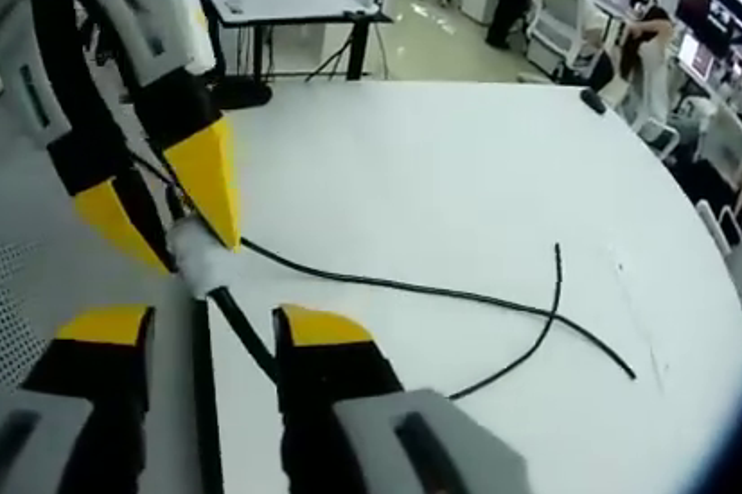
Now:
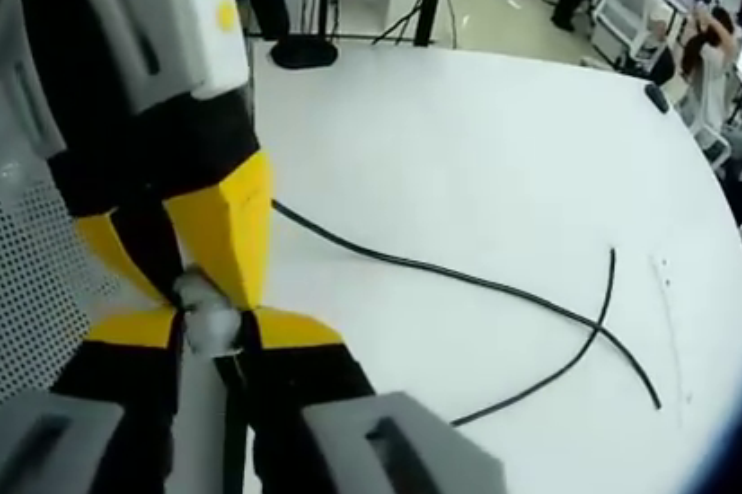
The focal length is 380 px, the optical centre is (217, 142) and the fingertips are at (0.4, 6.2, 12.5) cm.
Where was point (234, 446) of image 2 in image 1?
[210, 446]
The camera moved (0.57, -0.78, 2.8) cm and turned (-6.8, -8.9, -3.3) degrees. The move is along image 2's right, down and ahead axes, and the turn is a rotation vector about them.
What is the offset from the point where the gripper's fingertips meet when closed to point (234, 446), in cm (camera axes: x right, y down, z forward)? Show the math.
Same point in image 1: (210, 446)
Lens distortion: too large to triangulate
Estimated depth ≈ 21.6 cm
Right of the camera ≈ 1.3 cm
Down from the camera ≈ 22.7 cm
Offset = (right, down, depth) - fingertips = (1.3, 22.7, 21.6) - (0.4, 6.2, 12.5) = (0.9, 16.5, 9.1) cm
Between the fingers? no
